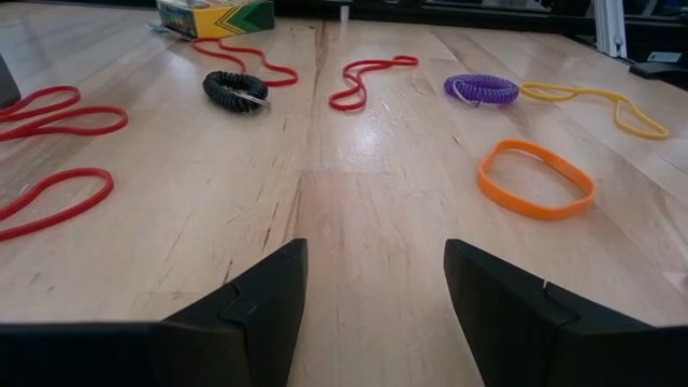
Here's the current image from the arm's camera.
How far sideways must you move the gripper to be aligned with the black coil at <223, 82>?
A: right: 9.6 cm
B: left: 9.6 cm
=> B
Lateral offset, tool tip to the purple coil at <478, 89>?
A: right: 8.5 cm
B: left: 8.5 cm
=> A
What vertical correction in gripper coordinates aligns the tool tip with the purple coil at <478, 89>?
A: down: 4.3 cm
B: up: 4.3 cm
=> B
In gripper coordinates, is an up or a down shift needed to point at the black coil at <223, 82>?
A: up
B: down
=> A
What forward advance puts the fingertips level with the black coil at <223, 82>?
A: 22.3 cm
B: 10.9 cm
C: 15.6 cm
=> C
